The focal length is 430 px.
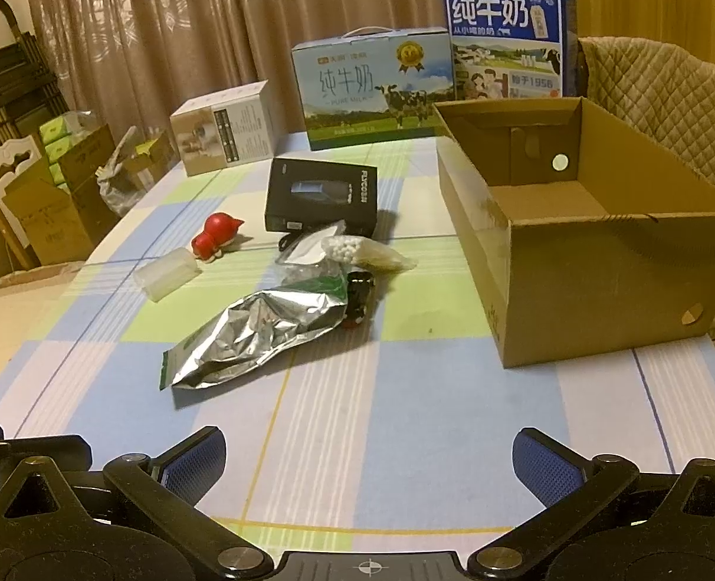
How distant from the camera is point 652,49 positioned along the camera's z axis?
63.8cm

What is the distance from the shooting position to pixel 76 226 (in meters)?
1.187

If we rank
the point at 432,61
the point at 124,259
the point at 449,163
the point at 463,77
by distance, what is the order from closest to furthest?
the point at 449,163 < the point at 124,259 < the point at 432,61 < the point at 463,77

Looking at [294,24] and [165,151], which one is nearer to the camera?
[165,151]

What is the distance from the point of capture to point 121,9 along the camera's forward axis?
4.522 ft

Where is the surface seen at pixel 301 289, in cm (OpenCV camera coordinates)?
(-4.7, -0.1, 37.4)

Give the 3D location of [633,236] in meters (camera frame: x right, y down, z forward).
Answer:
(0.188, -0.041, 0.259)

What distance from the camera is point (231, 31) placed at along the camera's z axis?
1.429m

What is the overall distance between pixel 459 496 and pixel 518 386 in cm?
10.5

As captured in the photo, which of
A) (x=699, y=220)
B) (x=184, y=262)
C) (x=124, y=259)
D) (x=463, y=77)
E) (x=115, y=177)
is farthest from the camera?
(x=115, y=177)

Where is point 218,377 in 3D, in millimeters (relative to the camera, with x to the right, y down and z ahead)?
(-118, 73, 357)

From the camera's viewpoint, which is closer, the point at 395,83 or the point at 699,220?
the point at 699,220

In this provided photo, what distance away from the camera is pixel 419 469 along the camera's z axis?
0.277 metres

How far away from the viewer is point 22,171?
127.1 centimetres

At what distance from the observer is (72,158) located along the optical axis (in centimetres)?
114.6

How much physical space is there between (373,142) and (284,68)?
40.74 inches

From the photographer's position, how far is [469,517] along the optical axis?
243 mm

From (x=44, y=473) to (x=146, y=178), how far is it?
4.478 feet

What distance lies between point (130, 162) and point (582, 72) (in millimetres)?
1251

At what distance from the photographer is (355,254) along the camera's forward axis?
414 millimetres

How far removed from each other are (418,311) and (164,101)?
1.755 meters

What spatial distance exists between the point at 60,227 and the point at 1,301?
371mm

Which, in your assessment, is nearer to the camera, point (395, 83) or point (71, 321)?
point (71, 321)
